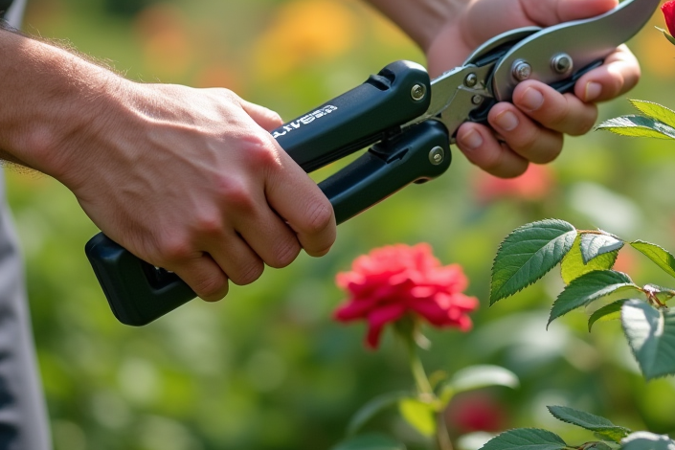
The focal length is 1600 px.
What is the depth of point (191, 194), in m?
0.791
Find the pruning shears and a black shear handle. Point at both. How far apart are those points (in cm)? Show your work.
Pruning shears: pixel (399, 128), depth ≈ 90.5 cm
Black shear handle: pixel (314, 150), depth ≈ 85.1 cm
Offset in the image plane ≈ 4.4 cm
Depth offset = 90.5 - 85.1 = 5.4 cm
Straight-line distance = √(offset in the image plane² + depth offset²) = √(4.4² + 5.4²) = 7.0 cm
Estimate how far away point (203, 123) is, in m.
0.802
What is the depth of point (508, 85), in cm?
93.3
